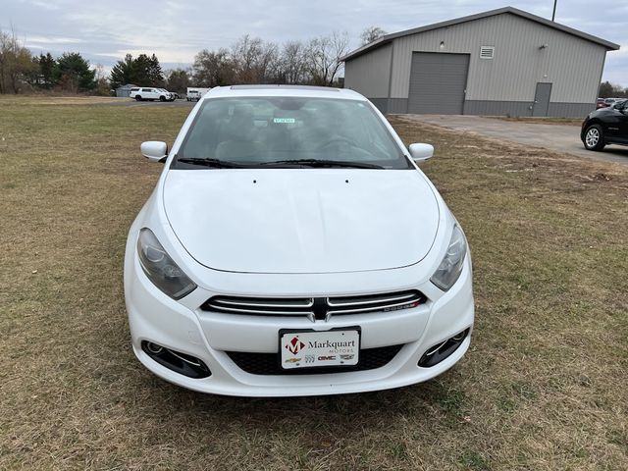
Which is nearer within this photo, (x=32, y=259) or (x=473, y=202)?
(x=32, y=259)

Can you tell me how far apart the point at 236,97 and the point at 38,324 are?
203 cm

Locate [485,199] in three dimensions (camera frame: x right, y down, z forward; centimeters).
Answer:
(231, -48, 643)

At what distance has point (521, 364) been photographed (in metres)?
2.66

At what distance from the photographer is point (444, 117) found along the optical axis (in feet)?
82.3

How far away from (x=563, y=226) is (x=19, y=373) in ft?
17.0

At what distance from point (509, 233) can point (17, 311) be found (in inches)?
175

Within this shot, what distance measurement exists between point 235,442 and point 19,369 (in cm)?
131

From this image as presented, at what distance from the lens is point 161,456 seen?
197 centimetres

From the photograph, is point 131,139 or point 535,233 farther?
point 131,139

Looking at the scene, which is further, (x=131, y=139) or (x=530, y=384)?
(x=131, y=139)

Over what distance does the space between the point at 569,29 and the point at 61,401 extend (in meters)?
30.9

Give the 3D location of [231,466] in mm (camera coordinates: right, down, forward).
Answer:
(-337, 939, 1936)

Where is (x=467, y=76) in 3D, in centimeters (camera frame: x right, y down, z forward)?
(856, -888, 2653)

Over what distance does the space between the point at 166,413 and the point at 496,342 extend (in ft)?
6.27

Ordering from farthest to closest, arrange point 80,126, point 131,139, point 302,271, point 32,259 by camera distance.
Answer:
point 80,126 > point 131,139 > point 32,259 > point 302,271

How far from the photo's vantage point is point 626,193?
6.82m

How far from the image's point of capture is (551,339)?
2.93m

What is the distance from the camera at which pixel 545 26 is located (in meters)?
26.4

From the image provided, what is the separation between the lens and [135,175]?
25.9 ft

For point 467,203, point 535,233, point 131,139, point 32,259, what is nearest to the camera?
point 32,259

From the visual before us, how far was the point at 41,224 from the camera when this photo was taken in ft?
16.5

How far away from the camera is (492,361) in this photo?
268cm
